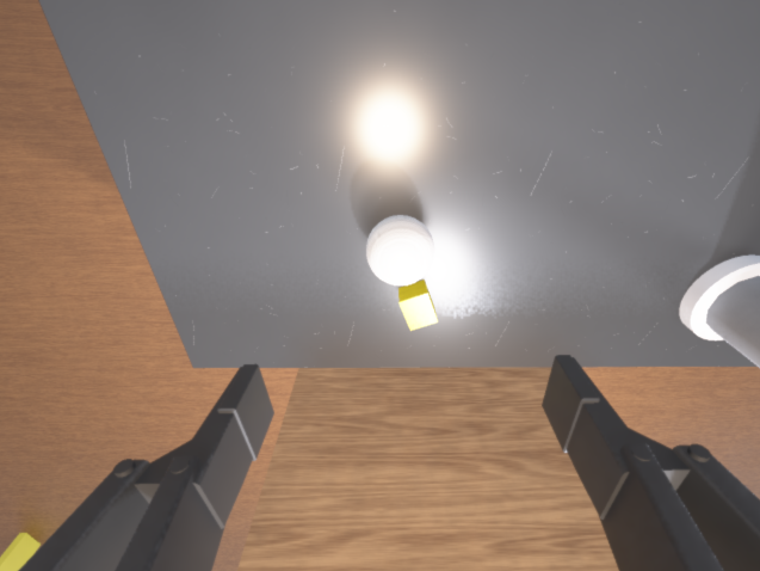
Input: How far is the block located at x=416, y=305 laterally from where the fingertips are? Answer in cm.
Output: 1.4 cm to the right, approximately.
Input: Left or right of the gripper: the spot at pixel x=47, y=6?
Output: That's left.
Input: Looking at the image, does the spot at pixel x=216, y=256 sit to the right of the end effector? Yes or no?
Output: No
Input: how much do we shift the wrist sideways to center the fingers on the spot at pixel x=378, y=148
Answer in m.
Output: 0.018 m to the left, more or less.
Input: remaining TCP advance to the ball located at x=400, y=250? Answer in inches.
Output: Looks like 5.8 in.
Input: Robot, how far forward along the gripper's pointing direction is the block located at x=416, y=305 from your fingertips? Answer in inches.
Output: It's 6.9 in.
